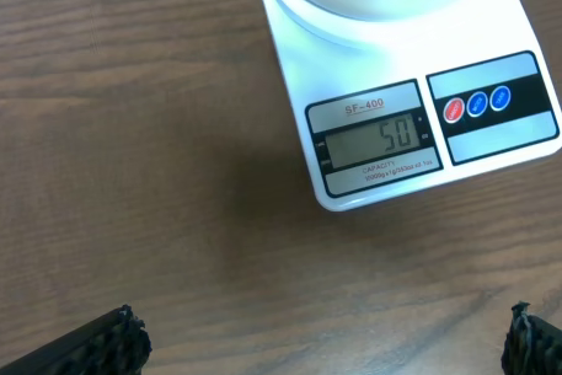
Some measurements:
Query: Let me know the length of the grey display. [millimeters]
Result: About 51 mm, I think.
